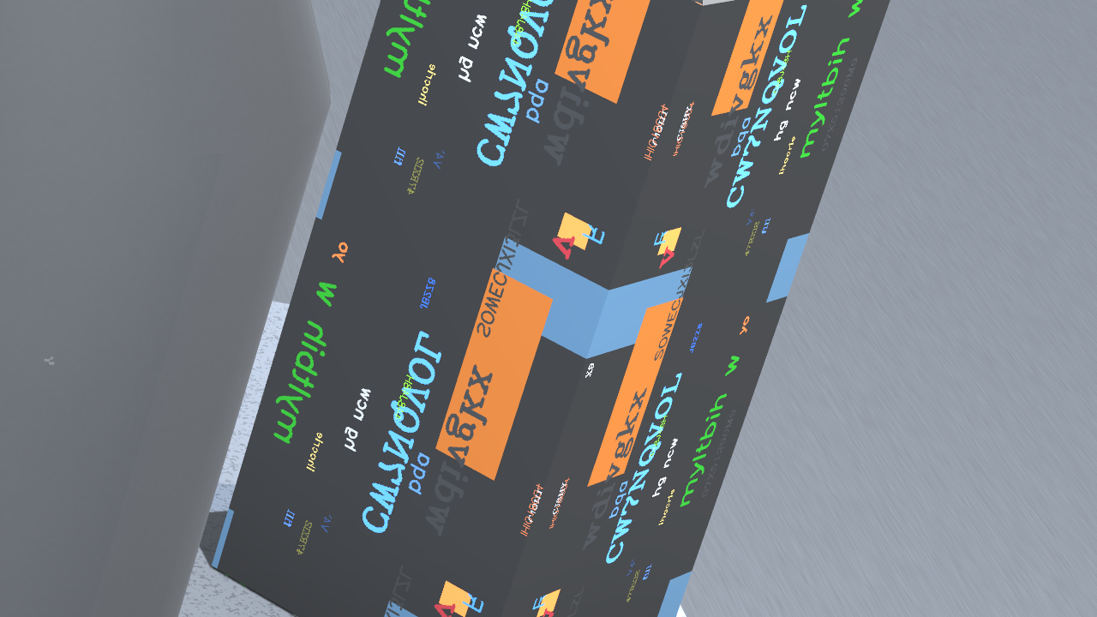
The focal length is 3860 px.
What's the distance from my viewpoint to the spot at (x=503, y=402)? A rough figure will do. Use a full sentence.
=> The spot at (x=503, y=402) lies at roughly 33 in from the camera.
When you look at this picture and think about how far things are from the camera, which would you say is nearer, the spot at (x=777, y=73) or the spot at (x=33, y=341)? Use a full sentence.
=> In the depth comparison of the spot at (x=777, y=73) and the spot at (x=33, y=341), the closer one is the spot at (x=33, y=341).
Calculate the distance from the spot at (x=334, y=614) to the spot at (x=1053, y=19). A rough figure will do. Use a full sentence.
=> Taking depth into account, the spot at (x=334, y=614) and the spot at (x=1053, y=19) are 170 in apart.
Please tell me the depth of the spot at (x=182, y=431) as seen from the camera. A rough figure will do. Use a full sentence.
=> The camera sees the spot at (x=182, y=431) at a depth of 18 in.
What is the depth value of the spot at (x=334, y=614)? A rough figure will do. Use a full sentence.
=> Measured from the camera, the spot at (x=334, y=614) is 34 in away.
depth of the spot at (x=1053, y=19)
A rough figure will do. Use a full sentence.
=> In this image, the depth of the spot at (x=1053, y=19) is roughly 201 in.
